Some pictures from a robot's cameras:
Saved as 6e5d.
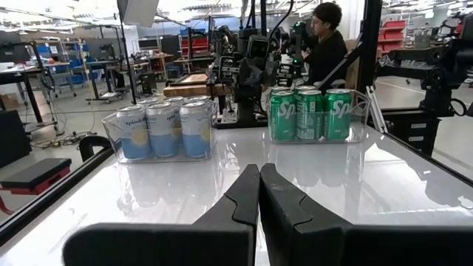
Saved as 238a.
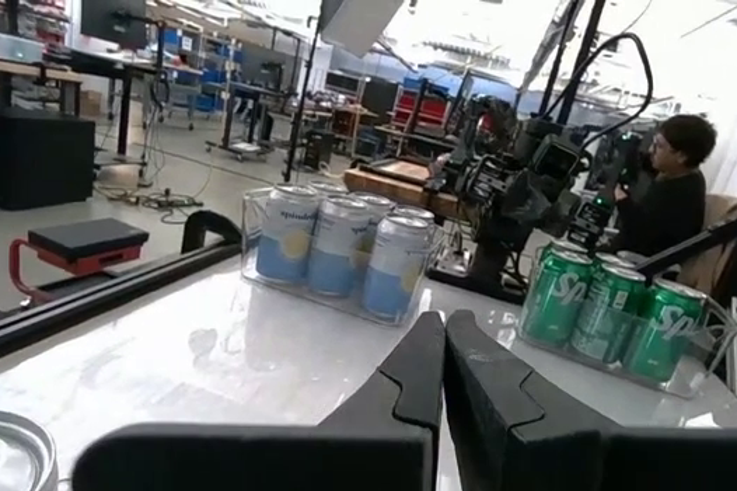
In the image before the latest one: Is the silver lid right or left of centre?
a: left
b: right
a
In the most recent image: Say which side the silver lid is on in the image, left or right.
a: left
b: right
a
